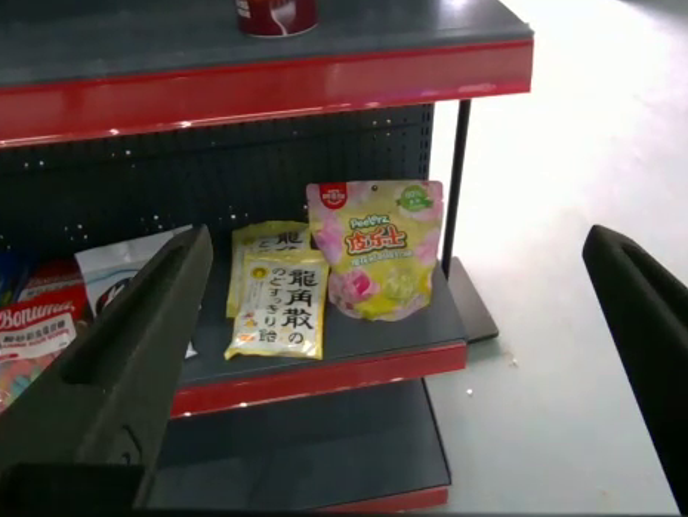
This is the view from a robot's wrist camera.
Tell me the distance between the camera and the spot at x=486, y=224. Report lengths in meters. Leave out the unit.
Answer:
1.66
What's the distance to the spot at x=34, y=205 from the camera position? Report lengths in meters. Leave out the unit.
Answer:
0.77
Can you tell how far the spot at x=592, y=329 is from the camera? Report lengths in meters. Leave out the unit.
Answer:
1.35
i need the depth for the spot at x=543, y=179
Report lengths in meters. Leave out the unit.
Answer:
1.80
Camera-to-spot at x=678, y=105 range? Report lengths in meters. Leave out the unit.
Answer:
2.08
